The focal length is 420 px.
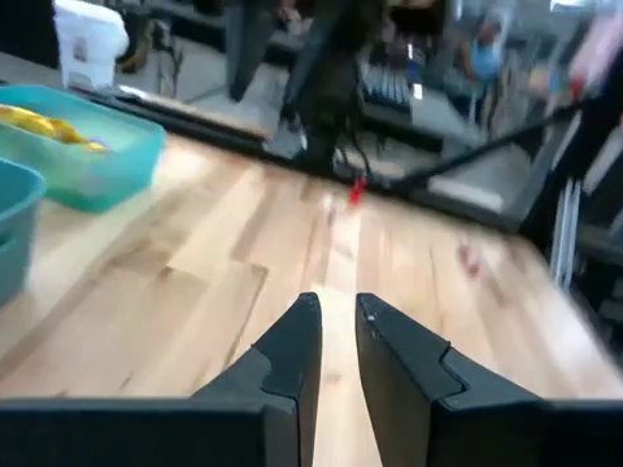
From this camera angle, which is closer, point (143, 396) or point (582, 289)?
point (143, 396)

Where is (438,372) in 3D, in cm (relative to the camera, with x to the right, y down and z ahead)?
(2.0, 2.2, 6.5)

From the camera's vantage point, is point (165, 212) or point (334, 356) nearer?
point (334, 356)

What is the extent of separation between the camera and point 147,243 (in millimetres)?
394

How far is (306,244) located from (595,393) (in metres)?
0.308

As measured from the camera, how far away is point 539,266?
600mm

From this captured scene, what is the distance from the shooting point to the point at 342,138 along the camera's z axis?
65.9 cm

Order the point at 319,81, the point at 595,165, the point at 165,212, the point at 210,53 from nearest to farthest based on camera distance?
the point at 319,81 < the point at 165,212 < the point at 595,165 < the point at 210,53

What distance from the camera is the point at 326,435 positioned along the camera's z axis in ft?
0.880

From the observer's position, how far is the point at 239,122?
0.749 m

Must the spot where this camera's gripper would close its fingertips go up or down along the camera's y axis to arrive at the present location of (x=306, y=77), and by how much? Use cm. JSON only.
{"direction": "up", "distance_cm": 11.2}

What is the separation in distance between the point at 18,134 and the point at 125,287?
18.7 cm

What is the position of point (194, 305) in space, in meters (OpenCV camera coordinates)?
(-0.095, 0.058, 0.338)

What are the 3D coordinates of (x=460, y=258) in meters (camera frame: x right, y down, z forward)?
(0.192, 0.033, 0.549)

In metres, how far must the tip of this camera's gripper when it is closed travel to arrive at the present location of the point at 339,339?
0.252

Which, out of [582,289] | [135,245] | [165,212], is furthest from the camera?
[582,289]

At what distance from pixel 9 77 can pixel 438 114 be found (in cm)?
346.0

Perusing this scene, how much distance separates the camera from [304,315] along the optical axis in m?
0.090

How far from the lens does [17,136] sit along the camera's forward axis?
38.2cm

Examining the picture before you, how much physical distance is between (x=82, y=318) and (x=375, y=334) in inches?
10.88

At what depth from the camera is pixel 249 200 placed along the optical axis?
1.742 ft

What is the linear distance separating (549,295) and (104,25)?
3.596 metres

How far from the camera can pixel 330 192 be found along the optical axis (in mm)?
625

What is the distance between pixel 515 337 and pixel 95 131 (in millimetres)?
520

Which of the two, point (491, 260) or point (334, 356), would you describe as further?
point (491, 260)

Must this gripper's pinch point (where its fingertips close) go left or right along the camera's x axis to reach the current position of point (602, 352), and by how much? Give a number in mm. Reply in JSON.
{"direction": "right", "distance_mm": 302}

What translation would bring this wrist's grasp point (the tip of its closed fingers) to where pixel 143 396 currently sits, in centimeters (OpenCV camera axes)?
(-11.1, 8.1, 14.6)
